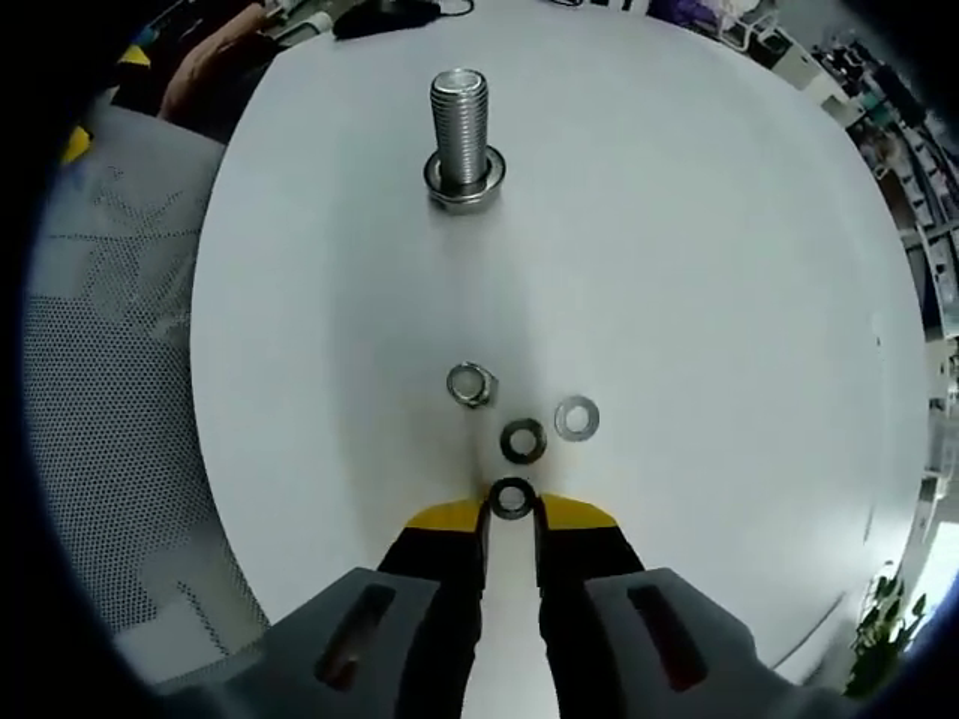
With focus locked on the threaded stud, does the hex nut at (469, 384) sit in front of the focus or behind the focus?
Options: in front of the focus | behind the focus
behind the focus
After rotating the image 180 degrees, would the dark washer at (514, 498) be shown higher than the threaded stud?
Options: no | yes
yes
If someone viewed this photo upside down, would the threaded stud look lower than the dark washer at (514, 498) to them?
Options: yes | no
yes
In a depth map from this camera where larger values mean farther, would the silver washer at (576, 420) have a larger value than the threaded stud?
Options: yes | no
yes
